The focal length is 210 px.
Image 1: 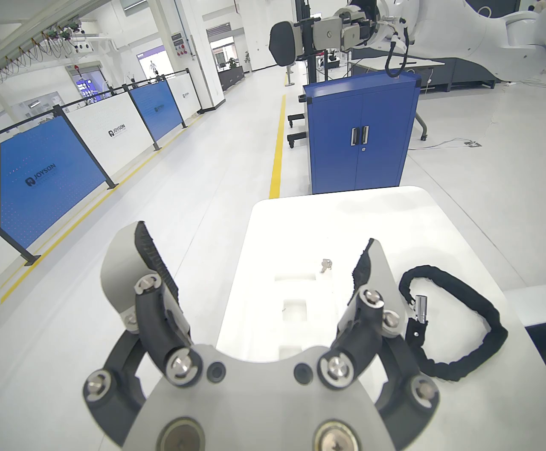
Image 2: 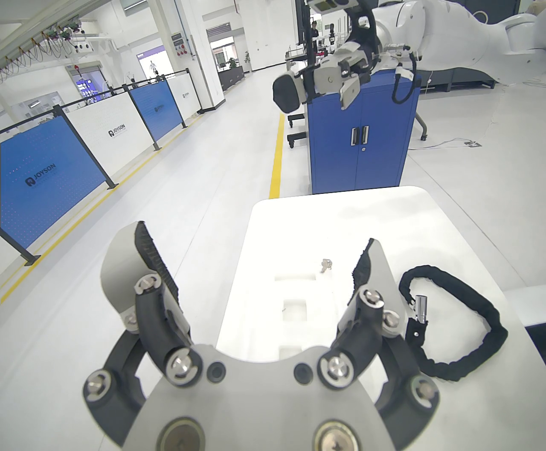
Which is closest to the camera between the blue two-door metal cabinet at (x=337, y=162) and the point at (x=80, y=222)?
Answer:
The blue two-door metal cabinet at (x=337, y=162).
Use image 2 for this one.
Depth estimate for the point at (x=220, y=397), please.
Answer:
0.05 m.
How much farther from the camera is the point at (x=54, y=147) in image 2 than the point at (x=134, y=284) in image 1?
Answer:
2.18 m.
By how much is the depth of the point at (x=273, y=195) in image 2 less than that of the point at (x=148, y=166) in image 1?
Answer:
1.47 m.
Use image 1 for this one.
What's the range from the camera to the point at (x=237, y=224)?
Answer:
1.68 m.
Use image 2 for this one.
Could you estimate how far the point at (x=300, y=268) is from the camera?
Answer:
0.51 m.
